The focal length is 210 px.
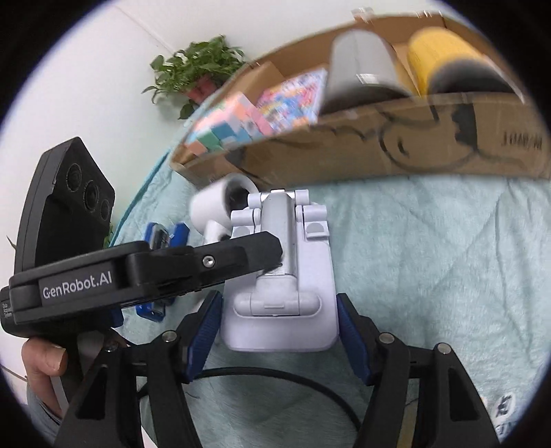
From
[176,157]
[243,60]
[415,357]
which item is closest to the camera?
[415,357]

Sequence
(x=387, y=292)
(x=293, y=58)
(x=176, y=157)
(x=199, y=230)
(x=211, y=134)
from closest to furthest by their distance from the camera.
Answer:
1. (x=387, y=292)
2. (x=211, y=134)
3. (x=199, y=230)
4. (x=176, y=157)
5. (x=293, y=58)

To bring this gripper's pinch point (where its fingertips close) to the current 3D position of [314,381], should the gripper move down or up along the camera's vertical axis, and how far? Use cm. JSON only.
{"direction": "down", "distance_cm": 5.5}

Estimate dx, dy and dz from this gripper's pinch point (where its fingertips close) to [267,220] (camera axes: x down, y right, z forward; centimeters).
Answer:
(-4.8, -0.8, 0.9)

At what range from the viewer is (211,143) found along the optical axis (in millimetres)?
177

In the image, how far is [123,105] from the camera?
1.946ft

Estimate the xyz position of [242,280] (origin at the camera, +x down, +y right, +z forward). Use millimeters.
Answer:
(25, -22, 126)

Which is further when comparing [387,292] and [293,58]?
[293,58]

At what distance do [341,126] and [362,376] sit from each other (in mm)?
139

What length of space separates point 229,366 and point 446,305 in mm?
164

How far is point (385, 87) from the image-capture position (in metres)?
0.088

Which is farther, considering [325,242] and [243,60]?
[243,60]

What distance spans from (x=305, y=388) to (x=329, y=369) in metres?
0.021

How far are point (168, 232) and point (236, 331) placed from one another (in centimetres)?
22.5

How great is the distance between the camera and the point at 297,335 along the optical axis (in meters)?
0.107

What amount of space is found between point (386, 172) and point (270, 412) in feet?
0.654

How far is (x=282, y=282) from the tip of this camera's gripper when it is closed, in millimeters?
19

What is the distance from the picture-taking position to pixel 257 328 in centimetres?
11.2

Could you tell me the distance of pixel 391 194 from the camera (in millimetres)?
145

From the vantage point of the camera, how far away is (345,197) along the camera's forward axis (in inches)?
6.60

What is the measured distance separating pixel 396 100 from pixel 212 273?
13.8 centimetres

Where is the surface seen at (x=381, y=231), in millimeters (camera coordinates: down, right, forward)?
(-5, 72, 137)

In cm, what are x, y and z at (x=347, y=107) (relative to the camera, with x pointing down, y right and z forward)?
(-8.4, 4.4, 11.2)

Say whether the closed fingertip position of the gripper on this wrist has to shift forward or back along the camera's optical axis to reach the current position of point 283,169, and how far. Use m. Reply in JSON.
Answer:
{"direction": "forward", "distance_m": 0.053}

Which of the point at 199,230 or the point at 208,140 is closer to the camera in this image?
the point at 208,140

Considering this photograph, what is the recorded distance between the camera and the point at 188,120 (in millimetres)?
608

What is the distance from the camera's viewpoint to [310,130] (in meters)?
0.132
